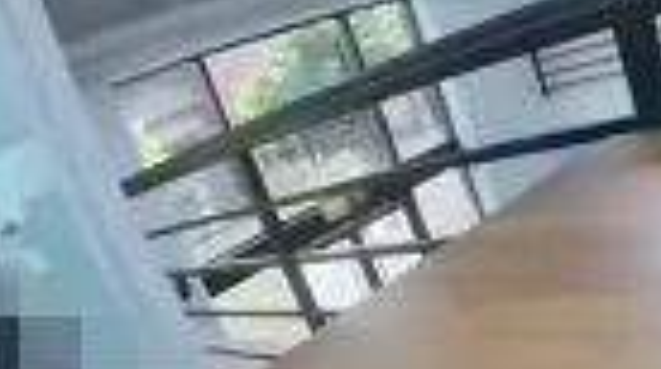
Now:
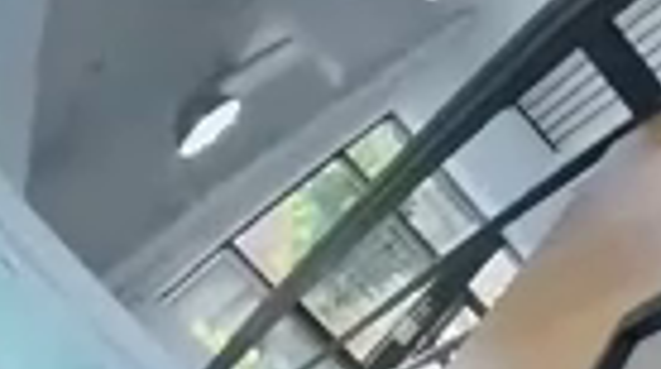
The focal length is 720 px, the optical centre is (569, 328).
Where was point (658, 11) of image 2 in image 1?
out of view
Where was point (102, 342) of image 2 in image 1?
[40, 111]
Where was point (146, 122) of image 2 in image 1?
out of view
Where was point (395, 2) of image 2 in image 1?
out of view
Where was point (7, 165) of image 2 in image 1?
out of view
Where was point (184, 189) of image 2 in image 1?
out of view
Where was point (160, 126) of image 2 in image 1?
out of view
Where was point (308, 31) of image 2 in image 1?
out of view
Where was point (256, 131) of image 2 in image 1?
out of view
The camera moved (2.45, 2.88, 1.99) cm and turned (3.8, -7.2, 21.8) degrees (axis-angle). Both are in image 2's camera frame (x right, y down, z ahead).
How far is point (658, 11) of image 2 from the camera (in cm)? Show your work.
Same point in image 1: out of view, so can't triangulate
Depth by eye: about 599.2 cm
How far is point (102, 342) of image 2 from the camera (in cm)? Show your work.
Same point in image 1: (40, 111)
Lens distortion: too large to triangulate
Depth by eye: about 221.2 cm
